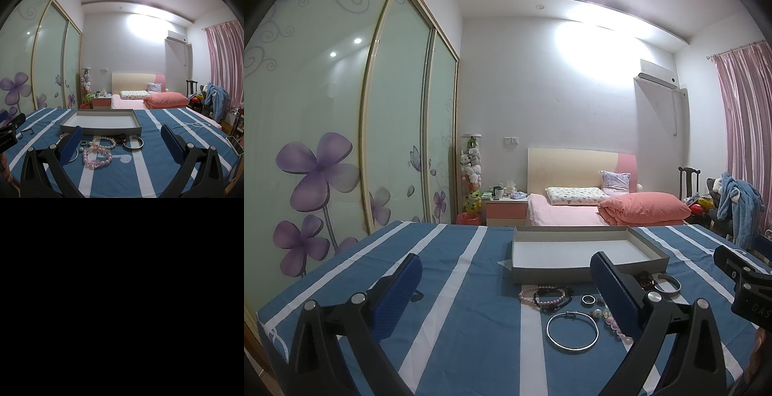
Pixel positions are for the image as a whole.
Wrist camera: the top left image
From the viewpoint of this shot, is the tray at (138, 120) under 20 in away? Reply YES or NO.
YES.

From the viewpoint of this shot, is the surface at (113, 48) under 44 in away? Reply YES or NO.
NO.

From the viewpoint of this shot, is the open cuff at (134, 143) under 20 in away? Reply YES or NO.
YES.

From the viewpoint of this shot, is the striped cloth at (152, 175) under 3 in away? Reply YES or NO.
NO.

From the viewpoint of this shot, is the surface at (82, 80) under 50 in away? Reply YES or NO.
NO.

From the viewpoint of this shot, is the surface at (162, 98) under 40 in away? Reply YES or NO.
NO.

